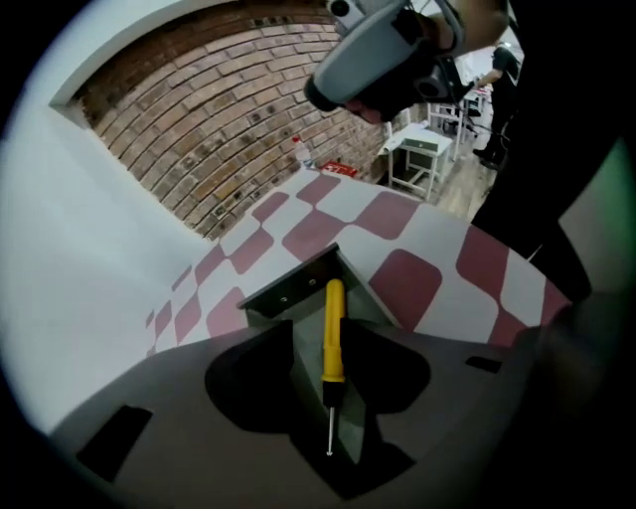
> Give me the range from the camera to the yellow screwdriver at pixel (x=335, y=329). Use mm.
About 114 mm.
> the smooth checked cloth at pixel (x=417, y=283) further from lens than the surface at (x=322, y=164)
Nope.
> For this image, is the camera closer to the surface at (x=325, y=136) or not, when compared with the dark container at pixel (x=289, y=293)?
Nope.
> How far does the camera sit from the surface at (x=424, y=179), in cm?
About 113.7 cm.
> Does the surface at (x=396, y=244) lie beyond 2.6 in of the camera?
Yep.
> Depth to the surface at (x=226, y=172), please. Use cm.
About 49.4 cm.
